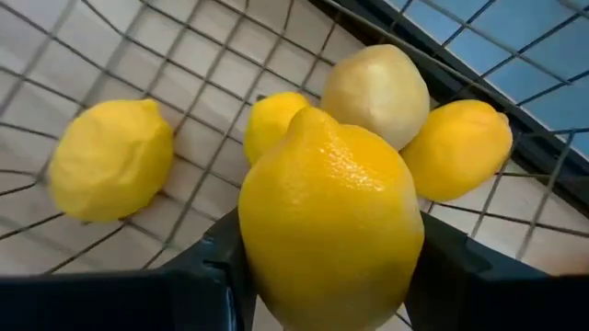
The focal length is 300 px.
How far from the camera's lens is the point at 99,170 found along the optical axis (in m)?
0.144

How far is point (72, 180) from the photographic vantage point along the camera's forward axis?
0.470ft

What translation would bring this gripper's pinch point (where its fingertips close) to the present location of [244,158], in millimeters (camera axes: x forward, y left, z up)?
(86, 43, 22)

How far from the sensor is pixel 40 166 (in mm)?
182

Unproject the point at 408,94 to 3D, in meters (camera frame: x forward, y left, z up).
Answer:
(0.137, -0.052, 0.032)

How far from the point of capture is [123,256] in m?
0.184

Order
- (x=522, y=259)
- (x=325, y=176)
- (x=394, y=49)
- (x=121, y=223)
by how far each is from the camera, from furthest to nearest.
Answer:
(x=522, y=259), (x=121, y=223), (x=394, y=49), (x=325, y=176)

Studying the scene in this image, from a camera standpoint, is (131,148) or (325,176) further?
(131,148)

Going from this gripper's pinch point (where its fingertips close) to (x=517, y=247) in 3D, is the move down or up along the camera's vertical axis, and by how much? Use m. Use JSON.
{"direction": "down", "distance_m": 0.041}

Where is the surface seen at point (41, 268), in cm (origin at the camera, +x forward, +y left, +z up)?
(17.9, 15.2, -6.2)

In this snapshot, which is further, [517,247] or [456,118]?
[517,247]

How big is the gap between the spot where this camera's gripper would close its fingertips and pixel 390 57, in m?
0.082

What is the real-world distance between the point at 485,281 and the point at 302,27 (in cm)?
19.1

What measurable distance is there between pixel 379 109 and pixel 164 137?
0.112 meters

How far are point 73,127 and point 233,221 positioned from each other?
116 millimetres

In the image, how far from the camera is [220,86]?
0.196 meters

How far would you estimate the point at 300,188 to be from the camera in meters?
0.069

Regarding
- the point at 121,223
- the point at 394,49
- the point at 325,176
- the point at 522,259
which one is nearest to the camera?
the point at 325,176

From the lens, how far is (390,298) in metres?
0.075

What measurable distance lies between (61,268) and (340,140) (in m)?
0.200

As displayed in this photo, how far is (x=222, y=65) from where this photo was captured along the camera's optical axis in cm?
19.7

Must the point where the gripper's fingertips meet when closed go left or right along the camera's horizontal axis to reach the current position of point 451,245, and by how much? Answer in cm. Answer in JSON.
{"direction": "right", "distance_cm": 2.7}

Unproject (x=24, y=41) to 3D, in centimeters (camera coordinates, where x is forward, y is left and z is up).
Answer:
(18.5, 16.7, 7.6)

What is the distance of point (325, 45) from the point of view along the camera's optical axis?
0.204 meters

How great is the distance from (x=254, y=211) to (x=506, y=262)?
5.7cm

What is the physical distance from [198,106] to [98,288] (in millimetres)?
172

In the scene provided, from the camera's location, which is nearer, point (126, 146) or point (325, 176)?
point (325, 176)
